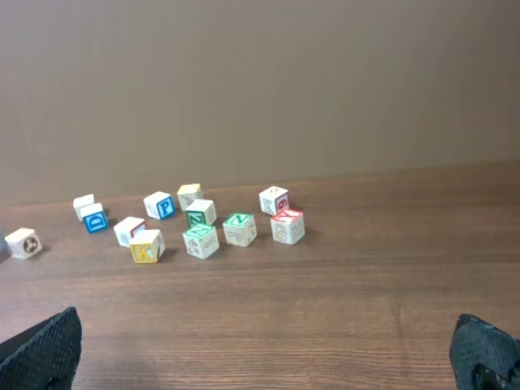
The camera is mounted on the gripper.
Hey, how wide's the bird cube @ (239, 227) in m? Use a full sentence. The estimated width of the bird cube @ (239, 227) is 0.040 m.
Give the depth of the bird cube @ (239, 227) relative to the camera. (in m) Use a full sentence. The z-distance from the camera to the bird cube @ (239, 227) is 0.468 m.
Does the large white cube @ (200, 237) stretch wider than 0.02 m? Answer yes or no. yes
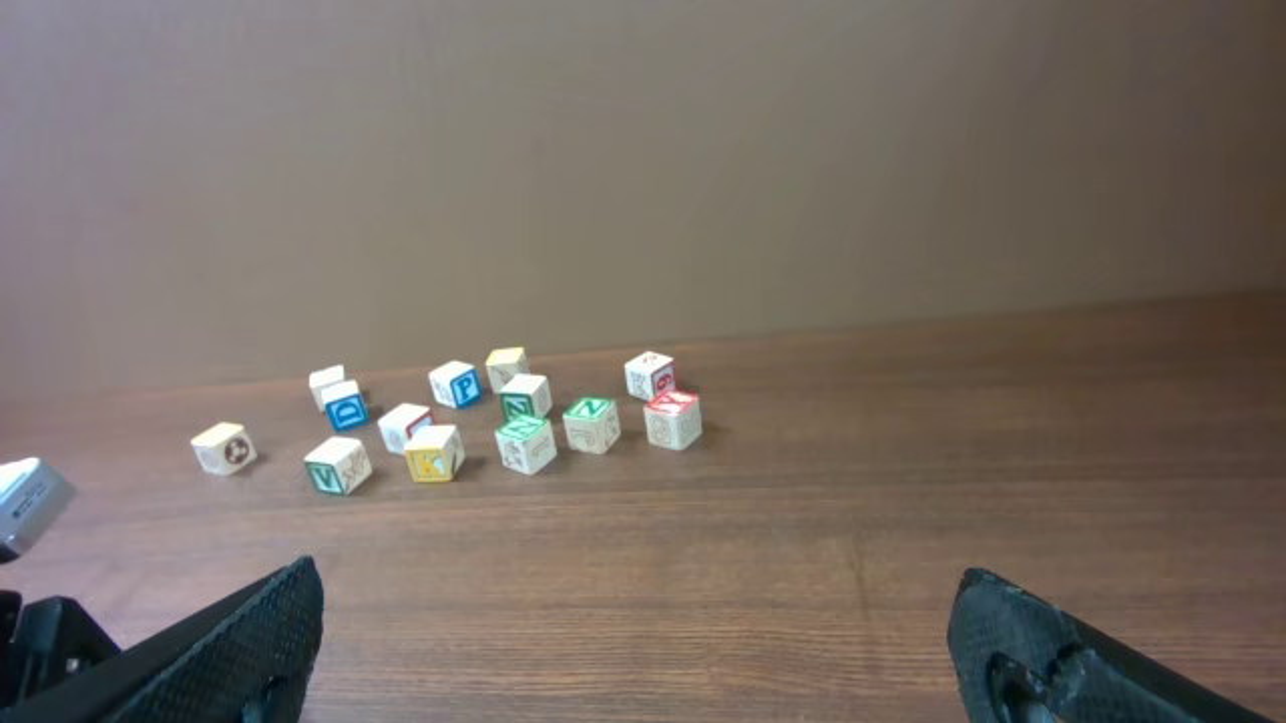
Hey, how wide's the pale cube @ (525, 438) in m? Use a full sentence. The estimated width of the pale cube @ (525, 438) is 0.040 m.
Give the depth of the white cube @ (336, 462) relative to the camera. (in m) Use a full sentence. The z-distance from the camera to the white cube @ (336, 462) is 0.465 m.
Does the white cube @ (336, 462) stretch wider than 0.017 m? Answer yes or no. yes
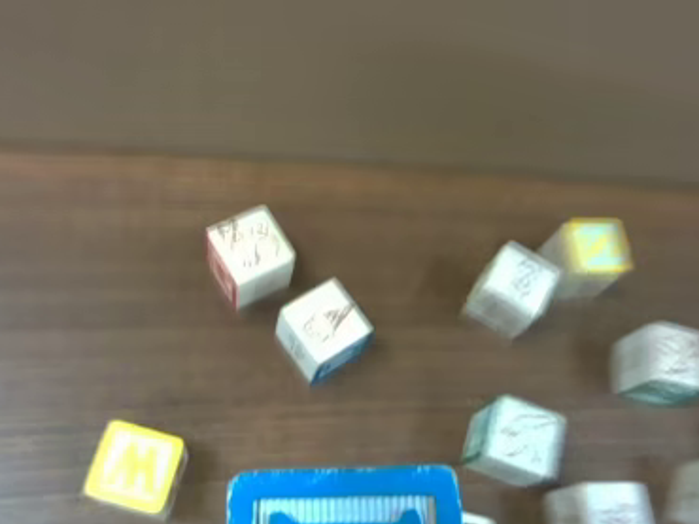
Give the depth of the pale cube @ (516, 284) relative to the camera. (in m) Use a full sentence. The z-distance from the camera to the pale cube @ (516, 284) is 0.295 m.
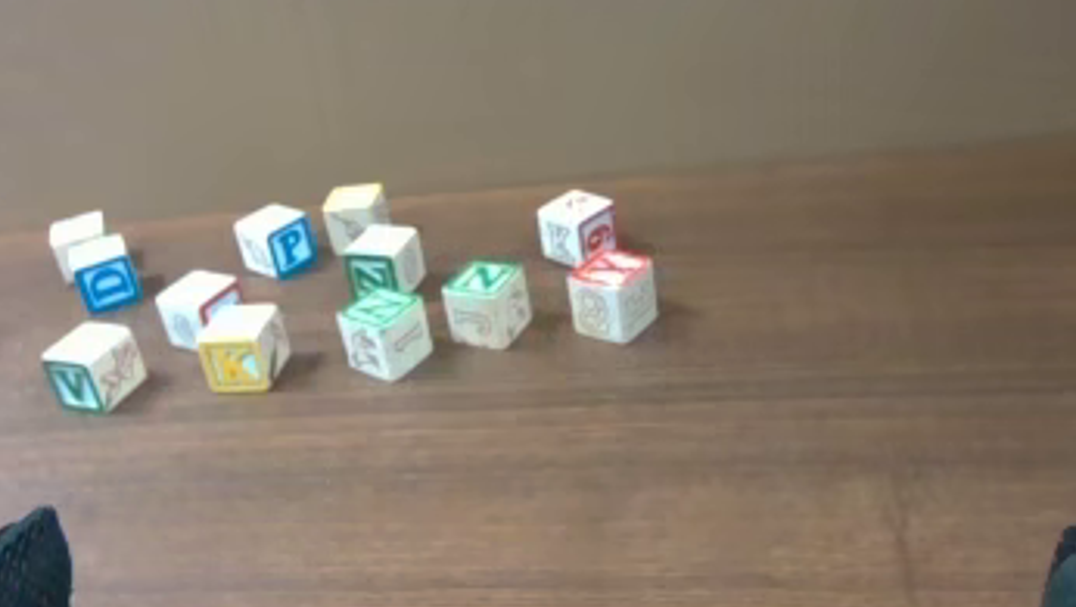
Give the depth of the pale cube @ (384, 325) relative to the camera. (in m) Use a full sentence. The z-distance from the camera to the pale cube @ (384, 325) is 0.458 m.
